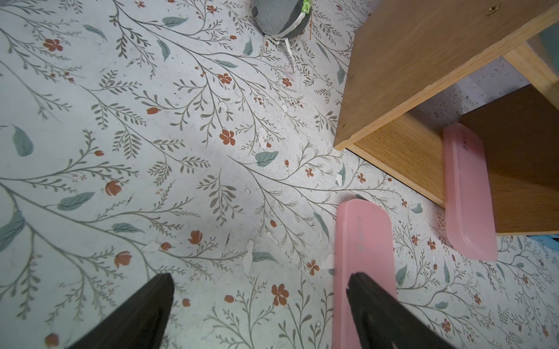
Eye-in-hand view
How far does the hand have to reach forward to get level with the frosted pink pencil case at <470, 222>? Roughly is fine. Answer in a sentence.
Counting only the direction the gripper points, the frosted pink pencil case at <470, 222> is ahead of the jaw tips by 150 mm.
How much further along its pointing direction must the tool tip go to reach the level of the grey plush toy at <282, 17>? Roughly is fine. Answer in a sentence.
Ignoring sideways offset, the grey plush toy at <282, 17> is ahead of the fingertips along the approach axis by 237 mm.
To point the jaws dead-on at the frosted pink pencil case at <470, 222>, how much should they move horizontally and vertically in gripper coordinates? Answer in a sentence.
The sideways and vertical offset from the gripper's axis to the frosted pink pencil case at <470, 222> is 284 mm right and 92 mm down.
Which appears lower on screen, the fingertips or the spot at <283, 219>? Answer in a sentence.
In the image, the fingertips appear lower than the spot at <283, 219>.
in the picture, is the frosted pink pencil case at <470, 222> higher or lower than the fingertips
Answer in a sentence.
In the picture, the frosted pink pencil case at <470, 222> appears higher than the fingertips.
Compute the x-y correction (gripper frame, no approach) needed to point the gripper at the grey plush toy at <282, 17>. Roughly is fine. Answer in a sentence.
The alignment correction needed for the grey plush toy at <282, 17> in the gripper frame is 21 mm right and 140 mm up.
